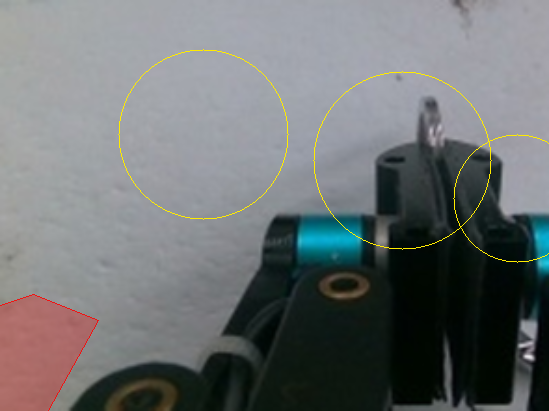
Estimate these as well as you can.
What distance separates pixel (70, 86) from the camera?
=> 5.2 inches.
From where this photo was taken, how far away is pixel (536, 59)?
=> 5.6 inches.
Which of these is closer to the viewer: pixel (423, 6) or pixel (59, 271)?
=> Pixel (59, 271).
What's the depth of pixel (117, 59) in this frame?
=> 5.3 inches.
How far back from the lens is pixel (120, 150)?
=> 4.9 inches.
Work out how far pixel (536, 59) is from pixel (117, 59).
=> 3.9 inches.
